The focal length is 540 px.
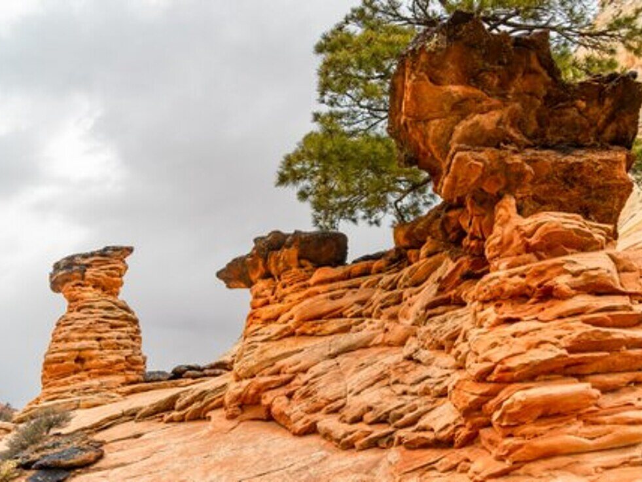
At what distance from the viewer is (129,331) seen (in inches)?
964

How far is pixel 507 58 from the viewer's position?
407 inches

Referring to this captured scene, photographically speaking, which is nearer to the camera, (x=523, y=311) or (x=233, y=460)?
(x=523, y=311)

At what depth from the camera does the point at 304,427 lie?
10.4m

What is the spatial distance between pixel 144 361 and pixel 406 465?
62.8ft

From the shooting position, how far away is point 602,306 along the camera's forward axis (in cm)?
685

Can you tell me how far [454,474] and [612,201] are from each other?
5946 millimetres

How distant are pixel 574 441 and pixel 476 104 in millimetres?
6433

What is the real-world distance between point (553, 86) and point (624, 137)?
170cm

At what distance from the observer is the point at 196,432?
12.8 metres

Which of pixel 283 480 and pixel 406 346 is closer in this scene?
pixel 283 480

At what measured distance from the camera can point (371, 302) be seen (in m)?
14.0

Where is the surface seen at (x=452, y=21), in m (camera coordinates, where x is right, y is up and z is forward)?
(2.50, 4.16, 10.18)

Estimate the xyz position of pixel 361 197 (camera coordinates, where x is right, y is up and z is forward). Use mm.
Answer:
(1203, 1287, 15882)

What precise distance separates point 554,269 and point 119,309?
70.5 feet

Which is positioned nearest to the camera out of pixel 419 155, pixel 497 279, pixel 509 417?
pixel 509 417

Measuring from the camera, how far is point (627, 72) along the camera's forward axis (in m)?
10.6

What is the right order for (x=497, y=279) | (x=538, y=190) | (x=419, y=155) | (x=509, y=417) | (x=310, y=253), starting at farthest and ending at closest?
(x=310, y=253) → (x=419, y=155) → (x=538, y=190) → (x=497, y=279) → (x=509, y=417)

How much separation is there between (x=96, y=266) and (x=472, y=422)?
2196cm

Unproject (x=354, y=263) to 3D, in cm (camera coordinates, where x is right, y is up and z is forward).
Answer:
(102, -69, 1636)

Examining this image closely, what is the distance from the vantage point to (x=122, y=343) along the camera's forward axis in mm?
23510

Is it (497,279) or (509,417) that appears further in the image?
(497,279)

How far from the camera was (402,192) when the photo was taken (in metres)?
16.2
